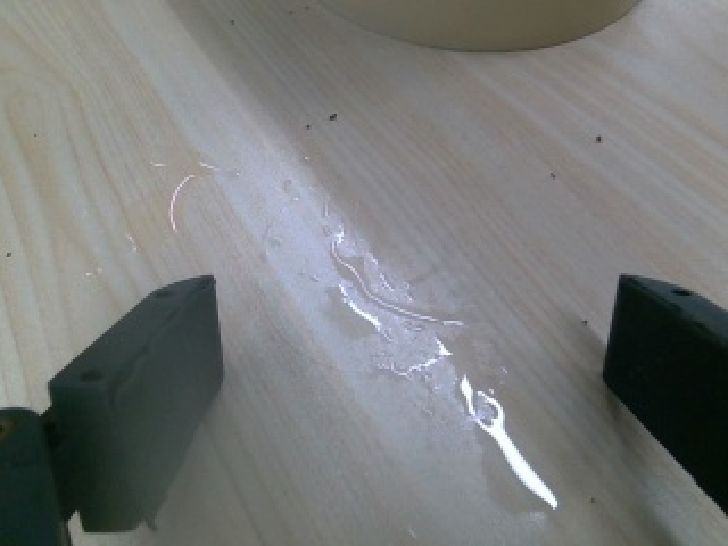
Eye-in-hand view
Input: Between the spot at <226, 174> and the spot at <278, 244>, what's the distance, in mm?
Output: 27 millimeters
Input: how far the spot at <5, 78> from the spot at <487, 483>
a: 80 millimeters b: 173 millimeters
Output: b
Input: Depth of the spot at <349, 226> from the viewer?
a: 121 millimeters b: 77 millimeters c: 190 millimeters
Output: a
